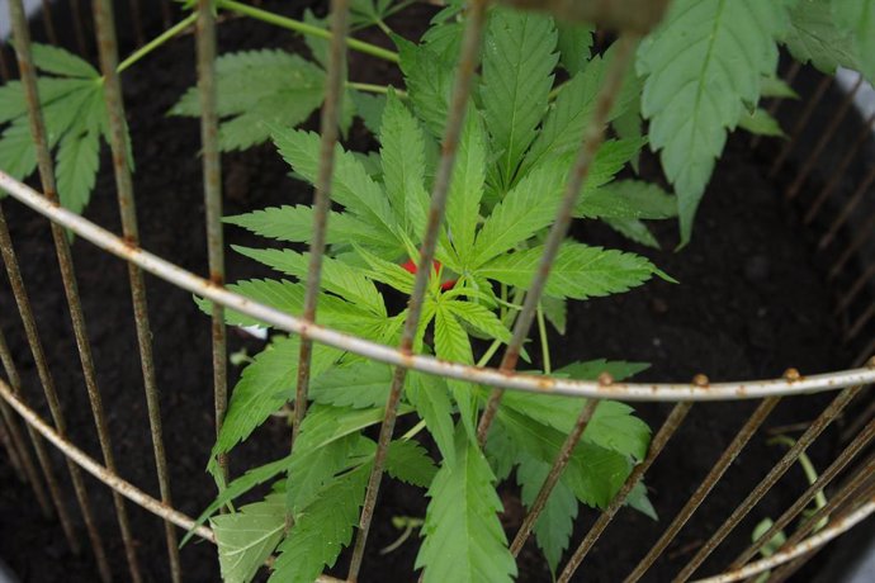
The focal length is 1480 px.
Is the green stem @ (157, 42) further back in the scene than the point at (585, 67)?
yes
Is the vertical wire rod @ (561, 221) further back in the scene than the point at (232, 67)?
no
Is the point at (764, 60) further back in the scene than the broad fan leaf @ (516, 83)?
no
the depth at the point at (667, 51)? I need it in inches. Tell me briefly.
From where the picture was taken, the point at (667, 51) is about 23.6 in away.
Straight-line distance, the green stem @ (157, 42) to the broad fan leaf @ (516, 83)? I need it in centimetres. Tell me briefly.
The green stem @ (157, 42) and the broad fan leaf @ (516, 83) sit about 24.9 cm from each other.
